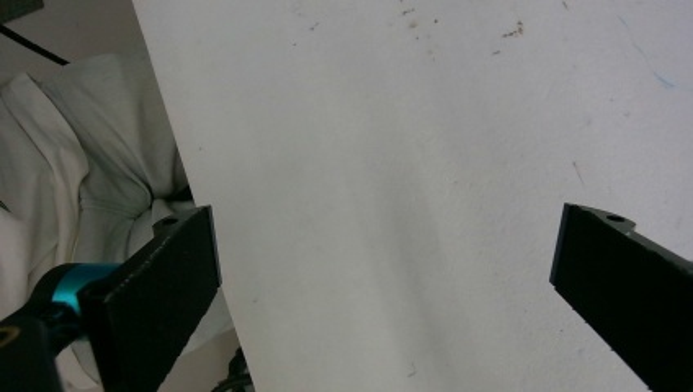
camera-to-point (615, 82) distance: 216 mm
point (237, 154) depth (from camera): 248 mm
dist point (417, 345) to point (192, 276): 173 mm
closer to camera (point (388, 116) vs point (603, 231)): Point (603, 231)
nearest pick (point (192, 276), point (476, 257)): Point (192, 276)
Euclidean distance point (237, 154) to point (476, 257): 172 mm
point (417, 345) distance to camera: 219 mm
